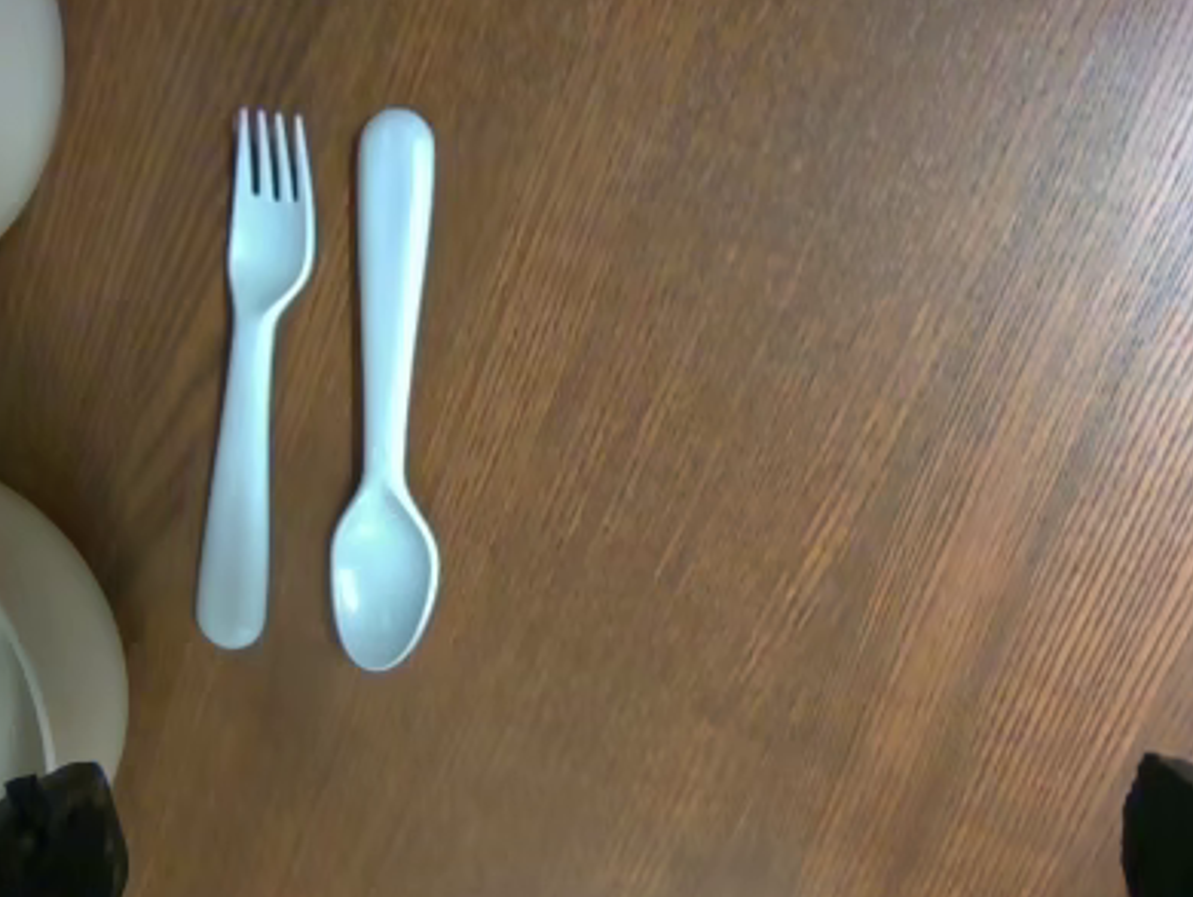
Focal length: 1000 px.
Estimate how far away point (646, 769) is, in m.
0.30
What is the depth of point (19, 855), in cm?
8.0
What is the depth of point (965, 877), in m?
0.30
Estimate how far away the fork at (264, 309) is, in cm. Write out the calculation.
Actual span ≈ 16.2 cm
Opposite edges: (237, 648), (281, 114)
Span in the image = √((281 - 237)² + (648 - 114)²) = 536 px
Distance from the camera = focal length × actual span / span in the image = 1000 × 16.2 / 536 = 30.2 cm
